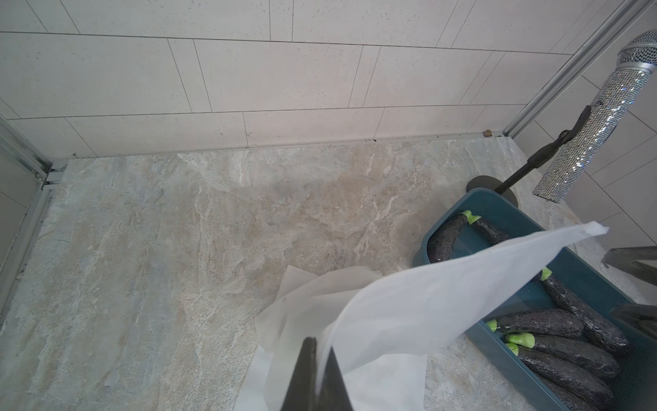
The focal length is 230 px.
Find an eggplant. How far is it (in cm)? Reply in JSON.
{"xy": [555, 321], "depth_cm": 37.1}
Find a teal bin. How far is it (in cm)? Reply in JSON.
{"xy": [493, 206], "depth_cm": 46.0}
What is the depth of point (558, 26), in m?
0.479
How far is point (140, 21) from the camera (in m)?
0.335
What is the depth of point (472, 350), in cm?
36.5
